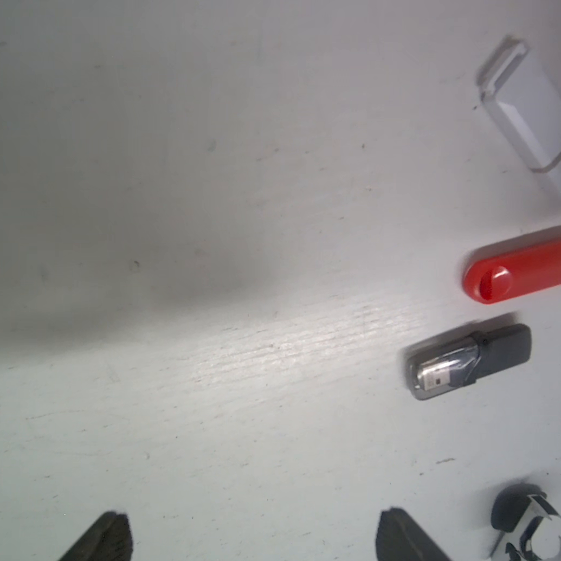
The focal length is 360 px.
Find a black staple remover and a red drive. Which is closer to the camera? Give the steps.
Black staple remover: at (537, 540), depth ≈ 18.9 cm
Red drive: at (541, 262), depth ≈ 14.4 cm
Compare the depths: 14.4 < 18.9
Closer to the camera: red drive
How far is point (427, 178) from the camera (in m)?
0.133
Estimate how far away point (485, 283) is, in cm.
14.5
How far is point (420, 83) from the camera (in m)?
0.121
